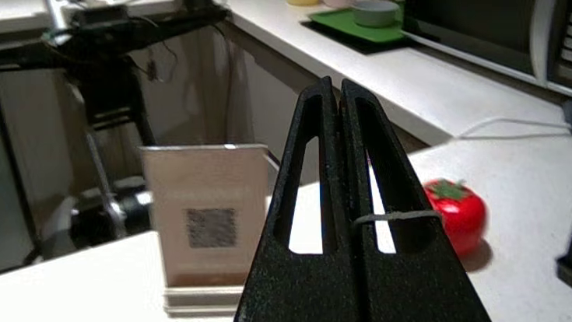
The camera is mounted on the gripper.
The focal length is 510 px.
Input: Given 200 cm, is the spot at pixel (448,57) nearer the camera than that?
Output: Yes.
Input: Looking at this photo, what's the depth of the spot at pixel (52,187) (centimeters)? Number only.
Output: 172.5
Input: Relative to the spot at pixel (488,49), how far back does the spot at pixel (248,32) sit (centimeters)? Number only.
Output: 45.6
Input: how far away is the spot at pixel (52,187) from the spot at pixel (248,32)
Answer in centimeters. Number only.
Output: 88.6
